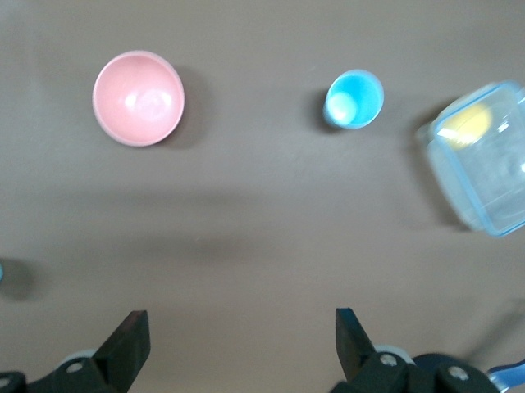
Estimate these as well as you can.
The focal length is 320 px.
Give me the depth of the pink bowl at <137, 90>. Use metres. 0.496 m
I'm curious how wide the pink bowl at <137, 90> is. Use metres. 0.133 m
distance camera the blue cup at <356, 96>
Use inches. 19.8 in
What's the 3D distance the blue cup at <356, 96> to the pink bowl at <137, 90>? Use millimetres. 346 mm
